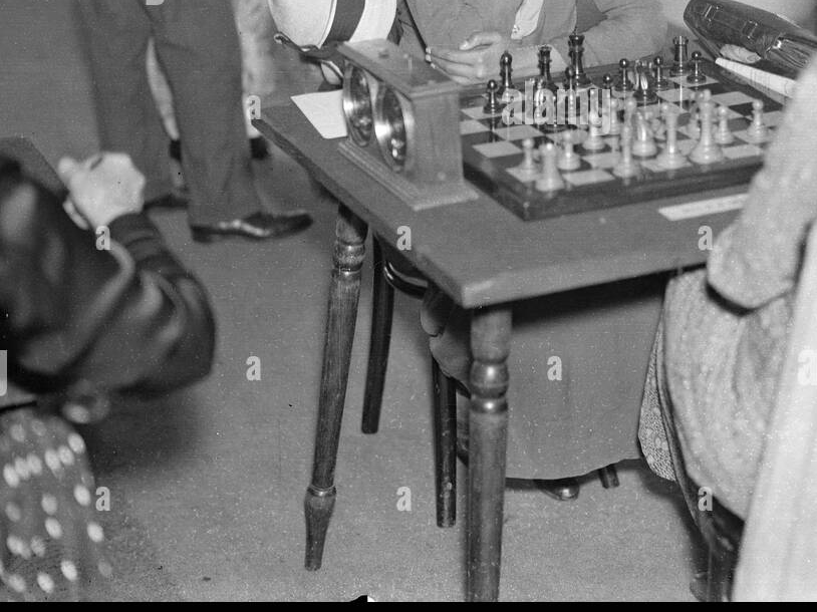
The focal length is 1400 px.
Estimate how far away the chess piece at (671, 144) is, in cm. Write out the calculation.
Edge pixels: (665, 106), (677, 169)
Actual size ≈ 11.4 cm
Size in pixels = √((677 − 665)² + (169 − 106)²) = 64 px
Distance from the camera = focal length × actual size / size in pixels = 1400 × 11.4 / 64 = 249.4 cm
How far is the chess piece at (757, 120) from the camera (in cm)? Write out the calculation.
Edge pixels: (761, 102), (755, 145)
Actual size ≈ 8.2 cm
Size in pixels = √((761 − 755)² + (145 − 102)²) = 43 px
Distance from the camera = focal length × actual size / size in pixels = 1400 × 8.2 / 43 = 267.0 cm
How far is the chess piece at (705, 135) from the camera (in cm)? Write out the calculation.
Edge pixels: (700, 101), (711, 163)
Actual size ≈ 11.5 cm
Size in pixels = √((711 − 700)² + (163 − 101)²) = 63 px
Distance from the camera = focal length × actual size / size in pixels = 1400 × 11.5 / 63 = 255.6 cm
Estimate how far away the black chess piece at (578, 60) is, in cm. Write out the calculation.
Edge pixels: (573, 32), (581, 87)
Actual size ≈ 11.7 cm
Size in pixels = √((581 − 573)² + (87 − 32)²) = 56 px
Distance from the camera = focal length × actual size / size in pixels = 1400 × 11.7 / 56 = 292.5 cm
